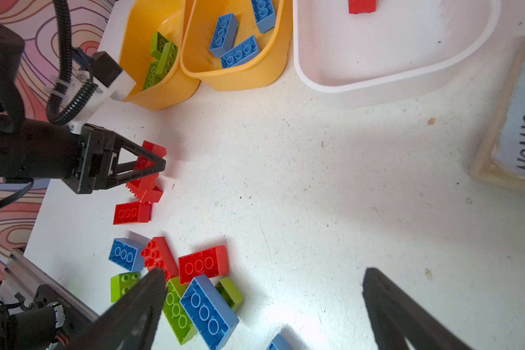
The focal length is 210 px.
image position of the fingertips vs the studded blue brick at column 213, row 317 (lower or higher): higher
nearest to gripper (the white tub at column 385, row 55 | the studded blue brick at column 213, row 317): the studded blue brick
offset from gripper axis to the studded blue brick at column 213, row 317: left: 4.9 cm, down: 15.4 cm
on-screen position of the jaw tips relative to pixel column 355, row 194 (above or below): below
